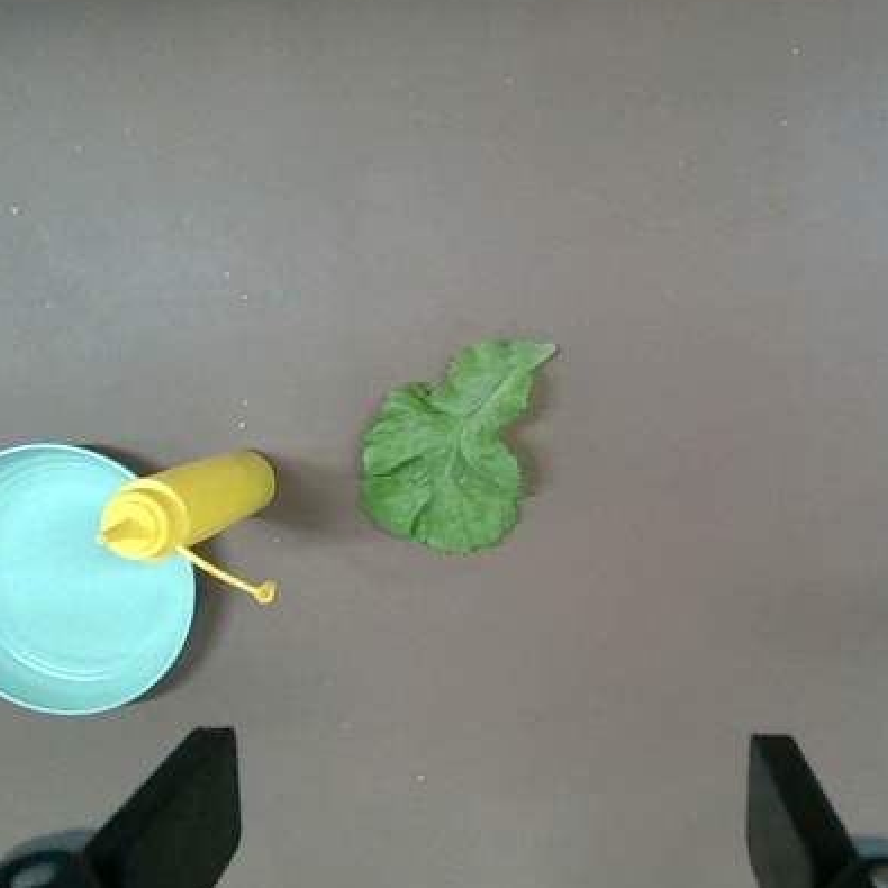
[INFO] fingertips to the green lettuce leaf near (441, 473) along approach axis: 437 millimeters
[INFO] the yellow squeeze bottle near (171, 511) offset from the gripper tips along pointing direction: 315 millimeters
[INFO] side offset from the gripper to the green lettuce leaf near (441, 473): left by 65 millimeters
[INFO] the yellow squeeze bottle near (171, 511) L/R of the gripper: left
